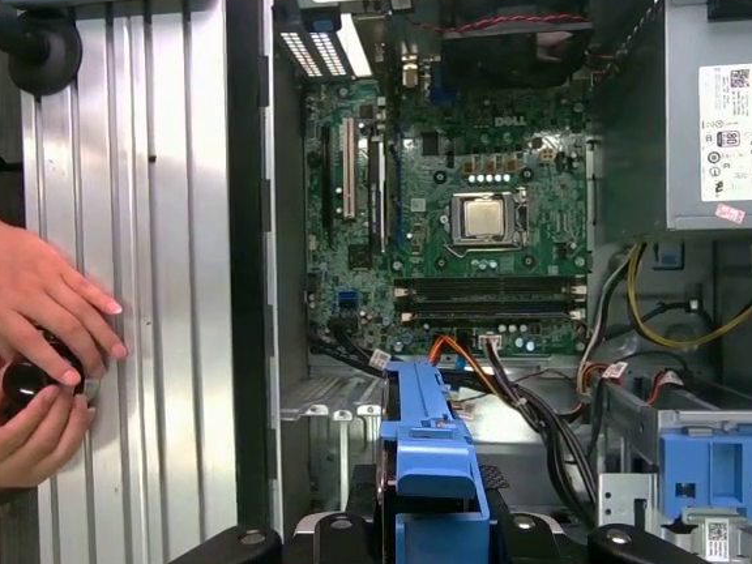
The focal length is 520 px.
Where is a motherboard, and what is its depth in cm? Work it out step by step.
Pixel: (447, 204)
Edges: (307, 217), (587, 220)
Size in pixels = sqrt((587 - 307)^2 + (220 - 217)^2) = 280 px
Real size ≈ 24.5 cm
Distance from the camera = focal length * real size / size in pixels = 520 * 24.5 / 280 = 45.5 cm
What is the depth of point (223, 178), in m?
0.499
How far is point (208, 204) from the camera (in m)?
0.501
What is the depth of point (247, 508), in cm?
31.5
